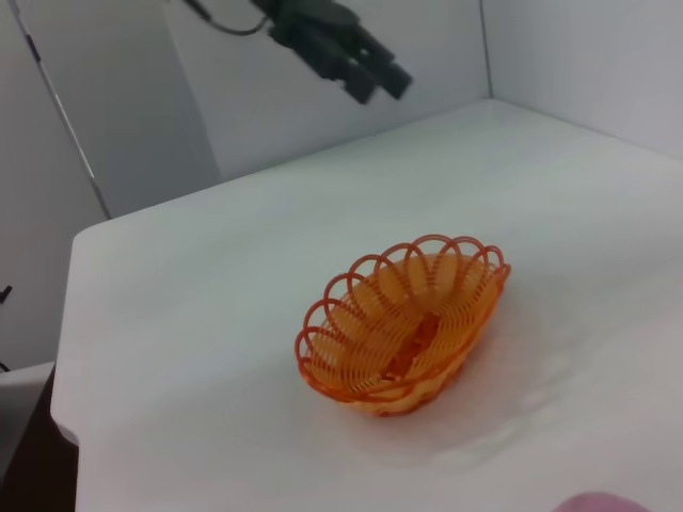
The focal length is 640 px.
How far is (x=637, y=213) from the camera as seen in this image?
546 millimetres

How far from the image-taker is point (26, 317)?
1.17 metres

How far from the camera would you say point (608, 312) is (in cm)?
44.0

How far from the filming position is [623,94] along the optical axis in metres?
0.66

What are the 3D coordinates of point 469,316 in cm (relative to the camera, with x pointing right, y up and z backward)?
(8.1, -4.0, -43.6)

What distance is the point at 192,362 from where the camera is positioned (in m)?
0.50

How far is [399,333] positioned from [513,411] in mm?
104

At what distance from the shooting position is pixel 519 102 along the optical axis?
0.87m

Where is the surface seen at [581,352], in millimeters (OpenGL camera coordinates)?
(147, -60, -410)

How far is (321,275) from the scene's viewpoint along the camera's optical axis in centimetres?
57.6

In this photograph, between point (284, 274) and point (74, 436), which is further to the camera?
point (284, 274)

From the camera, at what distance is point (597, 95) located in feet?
2.31

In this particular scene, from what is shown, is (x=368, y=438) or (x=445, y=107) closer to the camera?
(x=368, y=438)

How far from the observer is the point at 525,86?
2.745ft

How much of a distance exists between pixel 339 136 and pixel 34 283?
63.5 centimetres

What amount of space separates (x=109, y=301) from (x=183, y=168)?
0.50 m

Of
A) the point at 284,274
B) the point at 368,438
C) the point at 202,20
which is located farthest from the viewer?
the point at 202,20

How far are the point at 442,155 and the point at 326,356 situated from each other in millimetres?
409

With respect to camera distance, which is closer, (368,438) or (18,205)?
(368,438)

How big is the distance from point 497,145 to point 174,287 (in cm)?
40.0

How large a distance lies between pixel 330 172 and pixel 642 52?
1.208ft

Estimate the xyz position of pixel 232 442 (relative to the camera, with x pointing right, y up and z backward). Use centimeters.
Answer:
(-7.3, -11.7, -41.0)

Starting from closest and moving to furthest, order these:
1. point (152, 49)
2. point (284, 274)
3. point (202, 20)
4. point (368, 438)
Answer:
1. point (368, 438)
2. point (284, 274)
3. point (202, 20)
4. point (152, 49)
